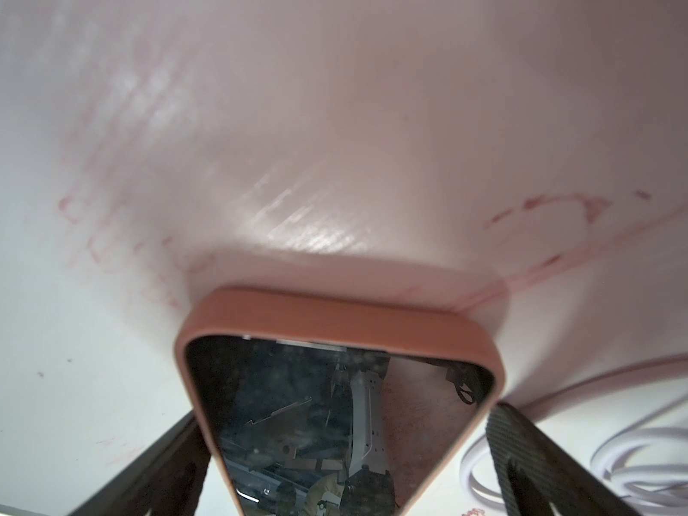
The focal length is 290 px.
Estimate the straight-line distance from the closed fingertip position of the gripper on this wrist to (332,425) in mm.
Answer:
18

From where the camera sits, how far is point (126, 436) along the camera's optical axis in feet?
0.380

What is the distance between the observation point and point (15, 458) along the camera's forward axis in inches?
5.34

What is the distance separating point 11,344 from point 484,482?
181 millimetres

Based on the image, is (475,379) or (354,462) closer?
(475,379)

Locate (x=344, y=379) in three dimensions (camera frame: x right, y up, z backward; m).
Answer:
(0.000, -0.027, -0.070)

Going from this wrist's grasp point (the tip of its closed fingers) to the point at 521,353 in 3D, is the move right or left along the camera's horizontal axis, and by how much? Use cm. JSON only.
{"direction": "right", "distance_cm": 4.6}

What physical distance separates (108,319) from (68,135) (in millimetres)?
46

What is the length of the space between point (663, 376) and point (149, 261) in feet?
0.449

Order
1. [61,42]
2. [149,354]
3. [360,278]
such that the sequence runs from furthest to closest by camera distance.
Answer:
[149,354], [360,278], [61,42]

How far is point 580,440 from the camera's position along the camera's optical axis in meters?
0.103

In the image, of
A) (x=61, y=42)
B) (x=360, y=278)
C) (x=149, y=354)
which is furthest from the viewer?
(x=149, y=354)

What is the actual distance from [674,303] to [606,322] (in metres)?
0.014

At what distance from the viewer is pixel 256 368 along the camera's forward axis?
0.069 meters

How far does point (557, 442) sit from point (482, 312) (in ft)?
0.253

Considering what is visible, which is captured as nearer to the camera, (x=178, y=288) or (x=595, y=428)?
(x=178, y=288)

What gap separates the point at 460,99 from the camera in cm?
4.3

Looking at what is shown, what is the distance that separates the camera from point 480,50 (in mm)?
40

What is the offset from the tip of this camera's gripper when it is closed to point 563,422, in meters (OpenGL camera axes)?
(0.072, -0.002, -0.001)

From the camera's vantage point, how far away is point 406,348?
6.1 cm

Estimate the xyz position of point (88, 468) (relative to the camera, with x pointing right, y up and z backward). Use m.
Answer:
(-0.119, -0.092, -0.139)

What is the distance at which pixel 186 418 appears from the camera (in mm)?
86

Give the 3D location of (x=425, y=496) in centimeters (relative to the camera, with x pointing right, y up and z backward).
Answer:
(4.1, -11.3, -14.6)

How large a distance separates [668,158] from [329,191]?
57 mm

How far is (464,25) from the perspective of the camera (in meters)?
0.038

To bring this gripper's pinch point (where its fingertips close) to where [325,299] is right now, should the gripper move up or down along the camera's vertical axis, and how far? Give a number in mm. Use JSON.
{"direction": "up", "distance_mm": 41}

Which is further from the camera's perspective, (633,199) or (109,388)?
(109,388)
